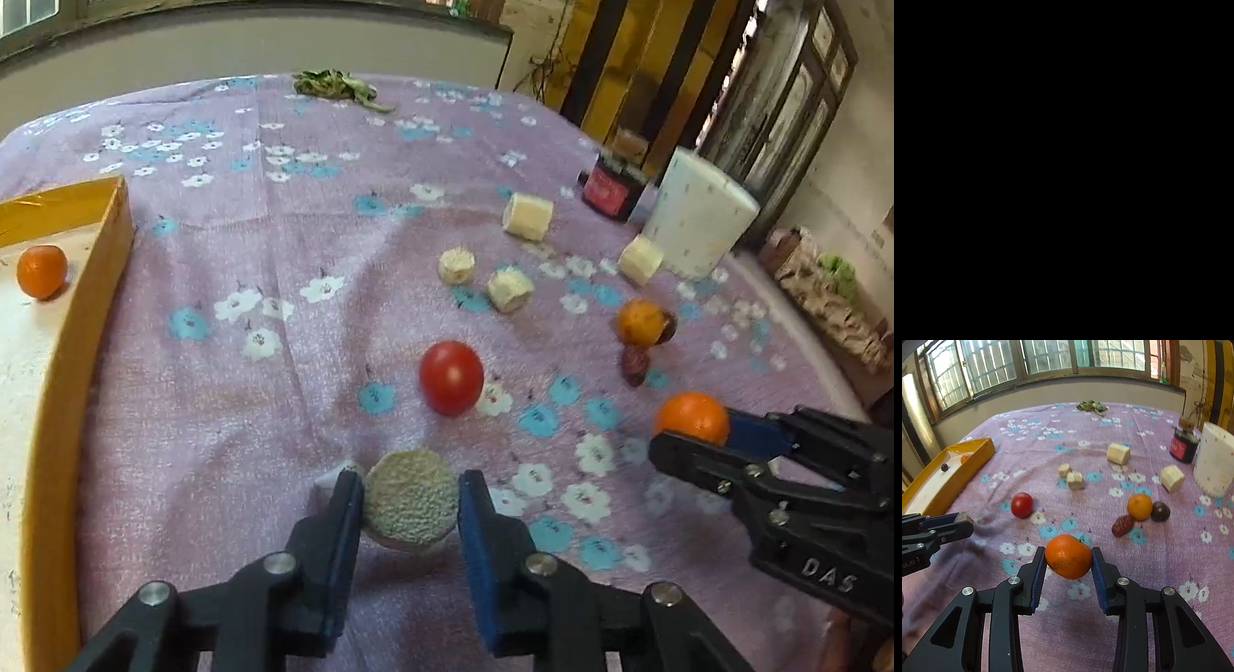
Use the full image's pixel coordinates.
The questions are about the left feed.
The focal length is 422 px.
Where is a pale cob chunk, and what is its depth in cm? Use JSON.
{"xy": [410, 508], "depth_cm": 11.6}
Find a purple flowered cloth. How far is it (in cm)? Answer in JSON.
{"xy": [250, 230], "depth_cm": 24.9}
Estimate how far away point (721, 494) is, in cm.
11.9
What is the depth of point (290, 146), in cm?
34.1
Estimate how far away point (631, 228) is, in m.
0.378
